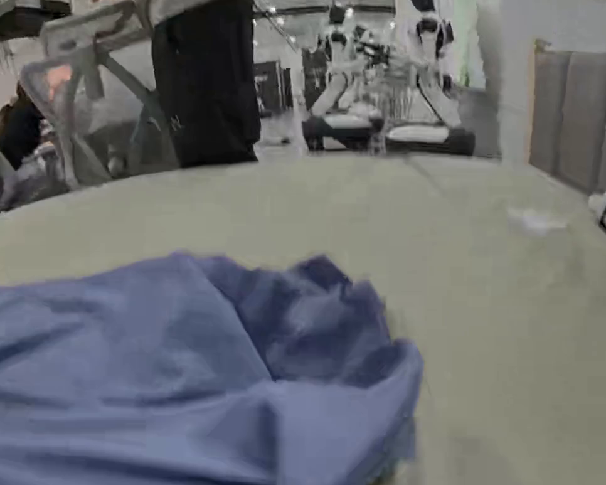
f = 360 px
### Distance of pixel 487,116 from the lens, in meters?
It's 2.889 meters away.

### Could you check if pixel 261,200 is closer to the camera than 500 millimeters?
No

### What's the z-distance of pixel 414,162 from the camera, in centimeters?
About 83.8 centimeters from the camera.

